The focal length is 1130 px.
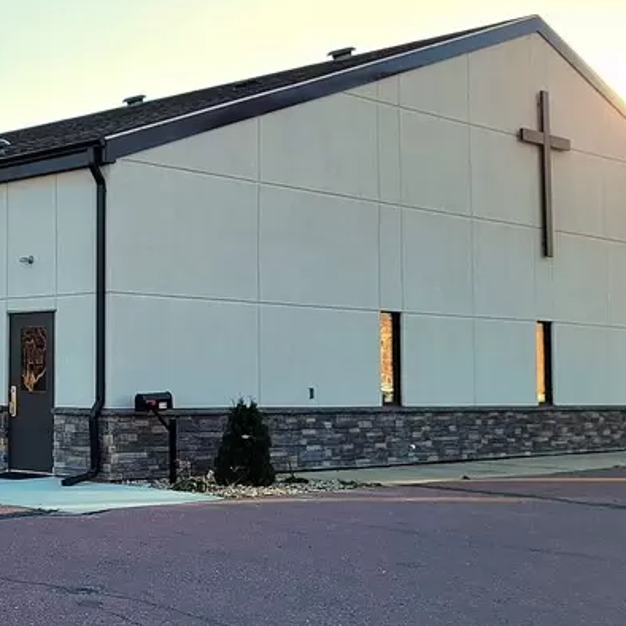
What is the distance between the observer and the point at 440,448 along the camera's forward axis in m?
20.4

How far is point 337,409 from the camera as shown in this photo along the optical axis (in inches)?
724

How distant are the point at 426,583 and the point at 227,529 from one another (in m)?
3.07

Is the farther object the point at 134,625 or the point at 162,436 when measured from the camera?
the point at 162,436

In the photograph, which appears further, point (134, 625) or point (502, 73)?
point (502, 73)

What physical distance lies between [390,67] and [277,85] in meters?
2.22

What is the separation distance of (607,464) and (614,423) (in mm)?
4005

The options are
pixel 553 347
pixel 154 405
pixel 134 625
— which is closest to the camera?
pixel 134 625

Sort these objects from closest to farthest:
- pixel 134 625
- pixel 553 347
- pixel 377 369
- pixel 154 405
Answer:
pixel 134 625 → pixel 154 405 → pixel 377 369 → pixel 553 347

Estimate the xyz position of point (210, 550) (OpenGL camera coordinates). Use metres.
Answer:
(-0.90, -2.07, -9.81)

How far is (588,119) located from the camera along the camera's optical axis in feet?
81.6

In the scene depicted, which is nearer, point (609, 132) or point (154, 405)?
point (154, 405)

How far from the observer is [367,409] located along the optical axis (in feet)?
62.2

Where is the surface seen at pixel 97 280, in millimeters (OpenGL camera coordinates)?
(-2941, 445, -15216)

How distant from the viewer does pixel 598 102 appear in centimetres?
2525

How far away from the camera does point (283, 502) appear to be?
1364 cm

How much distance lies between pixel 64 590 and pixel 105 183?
8397 millimetres

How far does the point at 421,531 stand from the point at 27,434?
7213 millimetres

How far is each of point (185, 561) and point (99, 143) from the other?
25.0ft

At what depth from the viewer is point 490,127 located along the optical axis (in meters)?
22.3

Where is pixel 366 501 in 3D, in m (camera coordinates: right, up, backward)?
(0.64, -2.30, -13.93)

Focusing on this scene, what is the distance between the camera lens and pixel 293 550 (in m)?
9.94

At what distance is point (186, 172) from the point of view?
53.6 ft
